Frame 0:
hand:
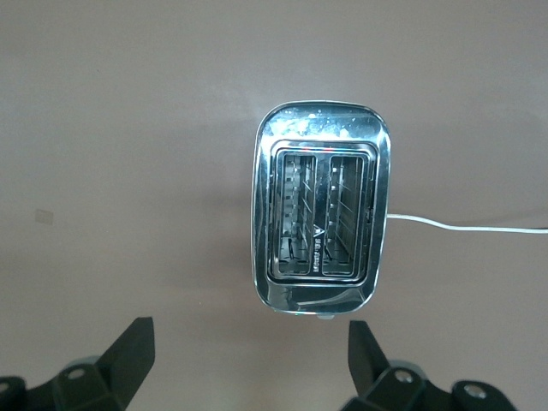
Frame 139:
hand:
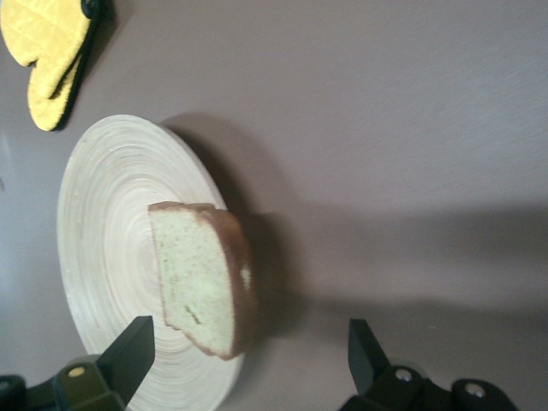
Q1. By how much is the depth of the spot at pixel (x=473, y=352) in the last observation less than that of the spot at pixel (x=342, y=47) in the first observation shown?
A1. 32.7 cm

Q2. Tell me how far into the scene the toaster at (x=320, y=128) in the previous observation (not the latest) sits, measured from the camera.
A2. 35.9 cm

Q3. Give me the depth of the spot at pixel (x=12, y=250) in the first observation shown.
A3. 57.2 cm

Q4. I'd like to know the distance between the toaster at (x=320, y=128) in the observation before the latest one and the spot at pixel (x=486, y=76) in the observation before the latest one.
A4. 35.6 cm

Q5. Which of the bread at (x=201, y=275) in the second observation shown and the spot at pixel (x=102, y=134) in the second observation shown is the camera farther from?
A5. The spot at pixel (x=102, y=134) in the second observation shown

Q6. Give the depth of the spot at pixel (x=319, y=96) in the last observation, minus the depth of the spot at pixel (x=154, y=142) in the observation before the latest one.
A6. -31.0 cm

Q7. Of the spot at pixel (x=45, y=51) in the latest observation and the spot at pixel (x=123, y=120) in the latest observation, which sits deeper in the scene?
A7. The spot at pixel (x=45, y=51) in the latest observation

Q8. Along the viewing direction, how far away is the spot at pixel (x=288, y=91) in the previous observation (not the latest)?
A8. 52.8 cm

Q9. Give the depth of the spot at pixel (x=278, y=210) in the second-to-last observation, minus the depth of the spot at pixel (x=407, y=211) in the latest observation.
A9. 18.0 cm

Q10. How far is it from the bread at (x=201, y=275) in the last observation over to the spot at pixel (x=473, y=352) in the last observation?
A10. 17.5 cm

